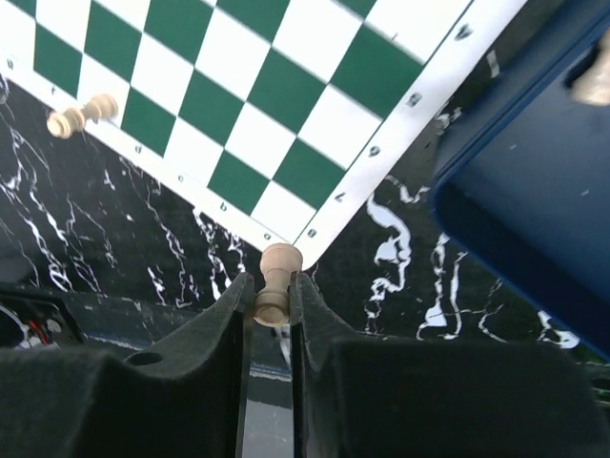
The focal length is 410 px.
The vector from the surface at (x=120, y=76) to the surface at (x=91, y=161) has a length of 8.3 centimeters.
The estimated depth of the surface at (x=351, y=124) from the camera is 23.3 centimeters.
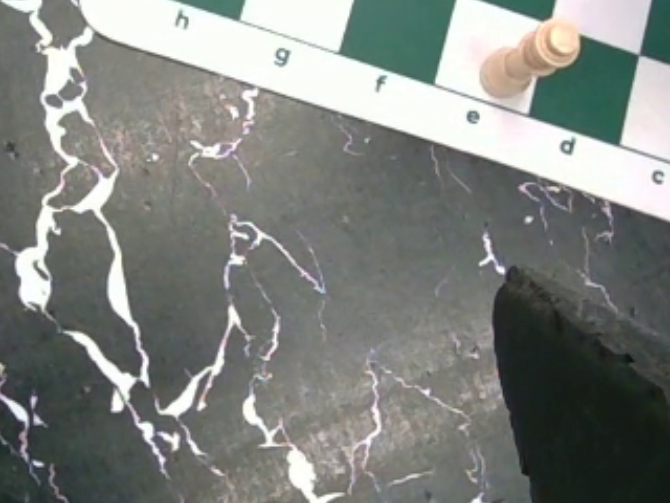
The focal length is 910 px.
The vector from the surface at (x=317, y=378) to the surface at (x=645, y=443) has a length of 22.0 centimeters.
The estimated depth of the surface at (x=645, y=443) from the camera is 10.1 centimeters.
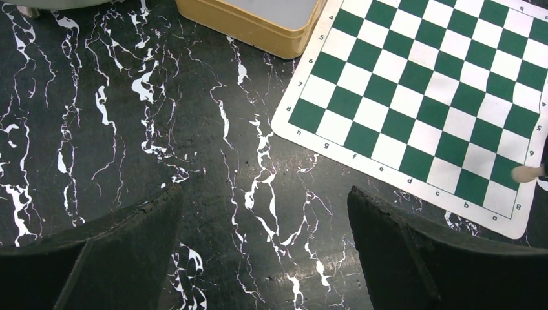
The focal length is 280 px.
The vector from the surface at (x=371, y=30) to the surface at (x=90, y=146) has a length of 39.3 centimeters.
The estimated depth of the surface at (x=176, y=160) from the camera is 33.4 centimeters.
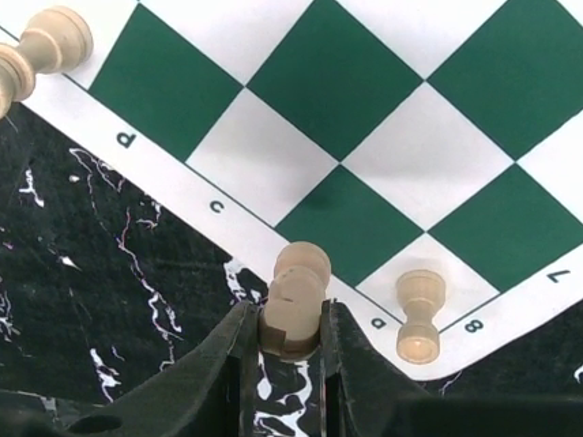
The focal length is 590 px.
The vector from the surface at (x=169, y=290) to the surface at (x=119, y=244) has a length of 2.7 centimeters.
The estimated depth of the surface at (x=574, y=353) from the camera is 21.1 centimeters.
